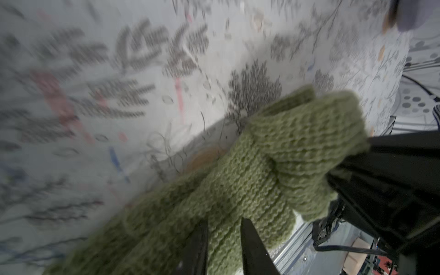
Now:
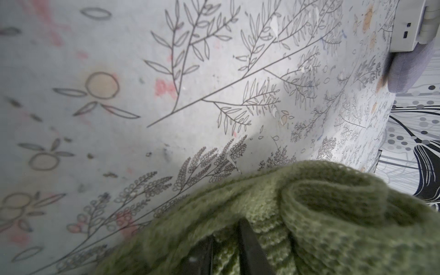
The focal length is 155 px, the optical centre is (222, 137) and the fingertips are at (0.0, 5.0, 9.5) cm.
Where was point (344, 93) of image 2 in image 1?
[338, 16]
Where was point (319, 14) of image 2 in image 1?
out of view
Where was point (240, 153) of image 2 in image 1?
[202, 49]
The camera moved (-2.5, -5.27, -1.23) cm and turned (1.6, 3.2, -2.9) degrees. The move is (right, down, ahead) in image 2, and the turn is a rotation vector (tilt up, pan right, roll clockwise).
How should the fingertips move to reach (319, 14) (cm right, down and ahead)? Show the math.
Match in image 1: out of view, so can't triangulate
Estimated depth ≈ 10.7 cm
Right of the camera ≈ 6.7 cm
Down from the camera ≈ -8.0 cm
Offset = (right, down, depth) − fingertips = (6.7, -8.0, 10.7) − (0.0, 5.0, 9.5) = (6.7, -13.0, 1.2) cm
Between the fingers? no
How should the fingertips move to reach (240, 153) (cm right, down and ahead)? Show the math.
Match in image 1: (202, 49)
Lens distortion: small
With the camera's turn undone = (202, 49) rotated by (-1.6, -3.2, 2.9) degrees = (198, 53)
Shift in y = 53 − 153 = -100 px
Pixels from centre = 53 − 137 = -84 px
Depth = (focal length × move down − pixels from centre × move ahead) / shift = (155 × (-5.27) − (-84) × (-1.23)) / (-100) = (-816.85 − 103.32) / (-100) = -920.17 / (-100) = 9.2 cm
Right of the camera = (x − centre x) × depth / focal length = (240 − 222) × 9.2 / 155 = 1.1 cm
Down from the camera = (y − centre y) × depth / focal length = (153 − 137) × 9.2 / 155 = 0.9 cm
Offset = (right, down, depth) − fingertips = (1.1, 0.9, 9.2) − (0.0, 5.0, 9.5) = (1.1, -4.1, -0.3) cm
Between the fingers? no
